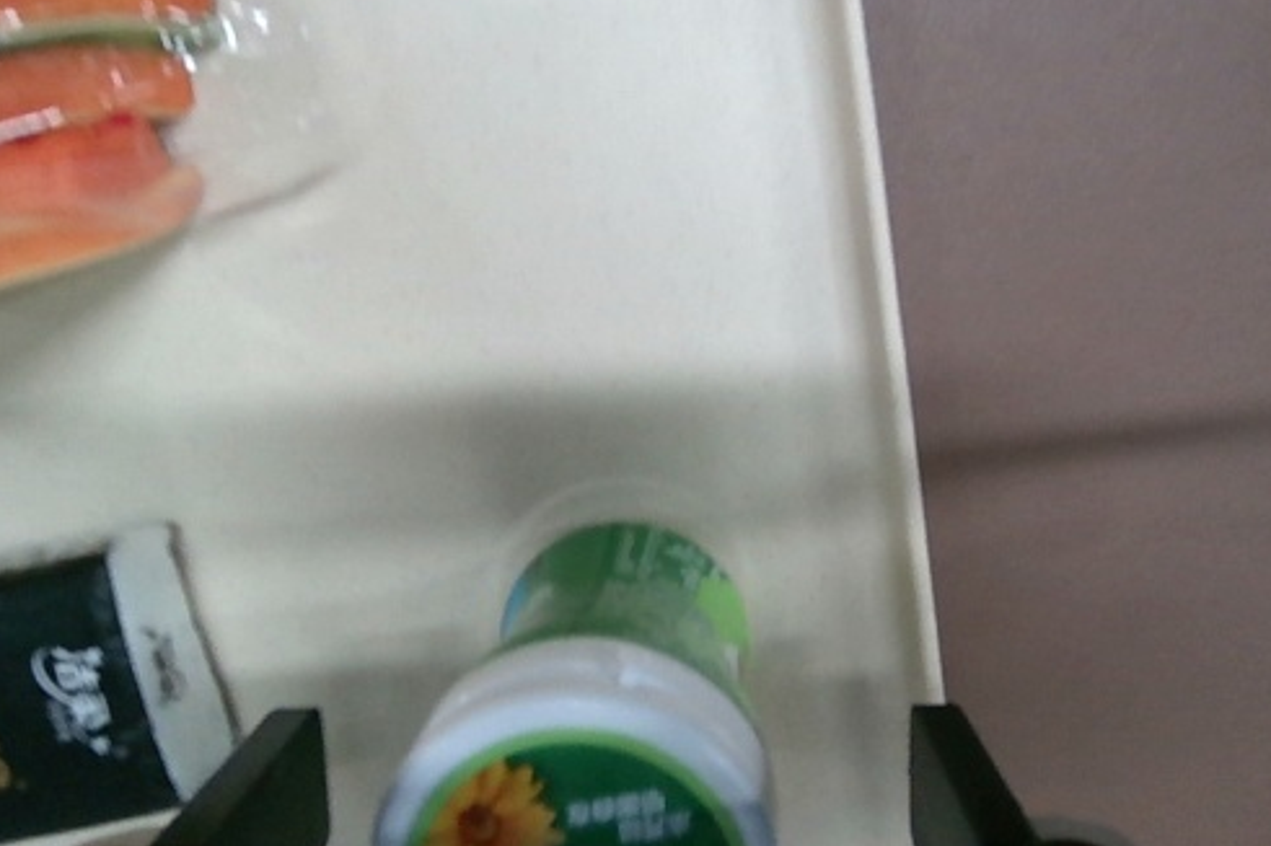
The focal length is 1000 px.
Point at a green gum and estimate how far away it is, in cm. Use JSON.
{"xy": [588, 790], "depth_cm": 12.9}
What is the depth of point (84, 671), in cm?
18.7
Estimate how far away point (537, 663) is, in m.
0.14
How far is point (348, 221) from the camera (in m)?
0.20
